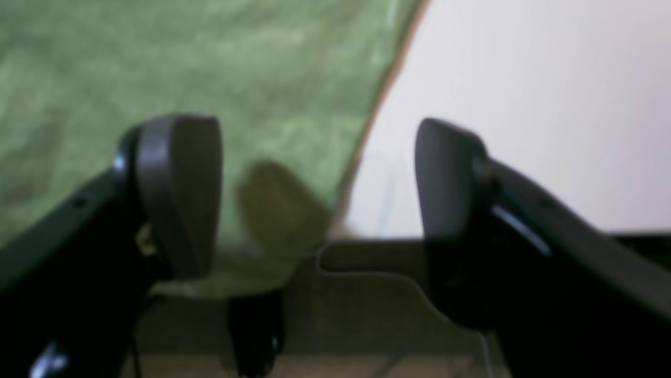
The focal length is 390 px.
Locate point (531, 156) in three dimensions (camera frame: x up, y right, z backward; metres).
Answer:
(0.011, 0.065, -0.133)

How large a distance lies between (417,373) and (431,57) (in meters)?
0.755

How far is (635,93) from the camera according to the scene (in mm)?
127

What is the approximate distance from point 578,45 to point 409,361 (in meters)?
0.737

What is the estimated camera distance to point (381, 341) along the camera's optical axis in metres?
0.752

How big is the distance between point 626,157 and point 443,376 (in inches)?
29.31

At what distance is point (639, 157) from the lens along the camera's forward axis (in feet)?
0.423

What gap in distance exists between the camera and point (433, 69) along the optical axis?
131 millimetres

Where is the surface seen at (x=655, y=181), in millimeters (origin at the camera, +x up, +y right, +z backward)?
(3, 102, -129)

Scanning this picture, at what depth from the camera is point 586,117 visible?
12.9 cm

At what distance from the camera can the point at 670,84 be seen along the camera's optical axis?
4.96 inches

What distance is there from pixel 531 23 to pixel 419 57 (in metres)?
0.036

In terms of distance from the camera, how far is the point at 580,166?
131mm

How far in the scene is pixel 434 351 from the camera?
0.759 m

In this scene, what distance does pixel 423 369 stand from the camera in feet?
2.506

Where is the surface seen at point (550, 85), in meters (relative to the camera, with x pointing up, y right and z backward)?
(0.033, 0.069, -0.129)
